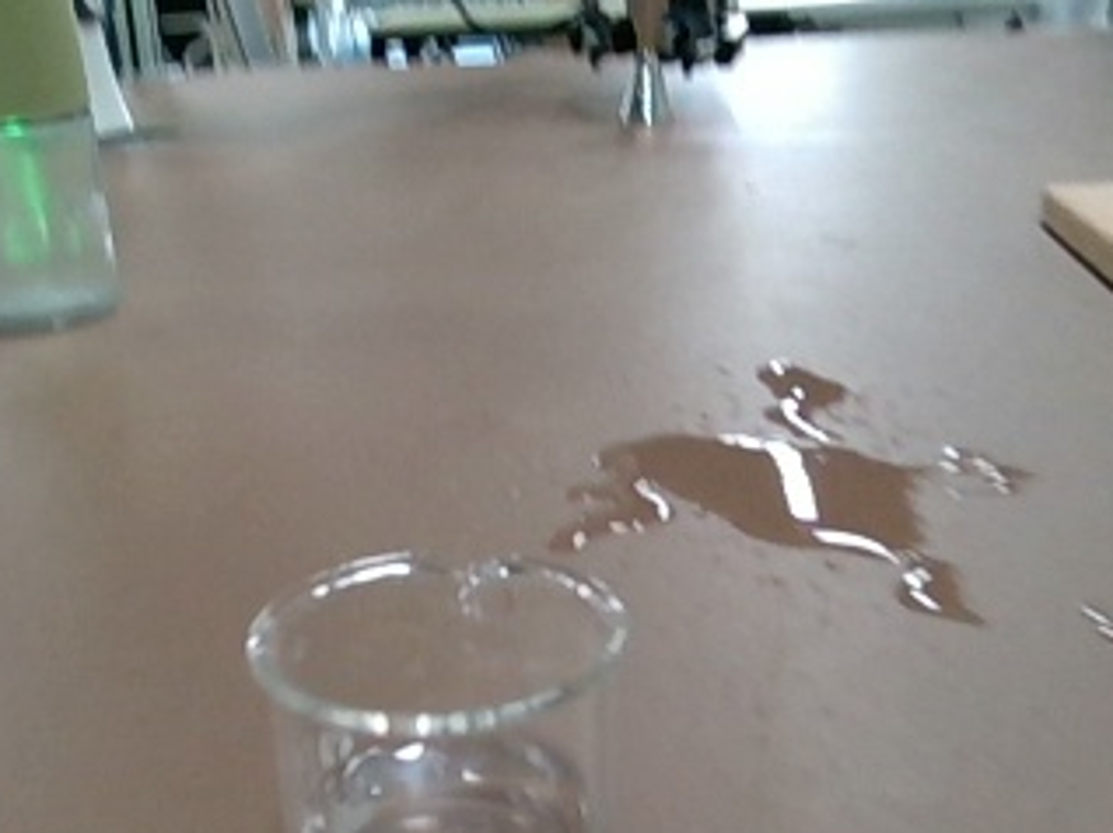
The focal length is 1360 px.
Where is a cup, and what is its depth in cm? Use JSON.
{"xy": [435, 687], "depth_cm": 22.8}
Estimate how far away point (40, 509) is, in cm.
38.7
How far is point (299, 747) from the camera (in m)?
0.204
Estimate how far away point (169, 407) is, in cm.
46.5
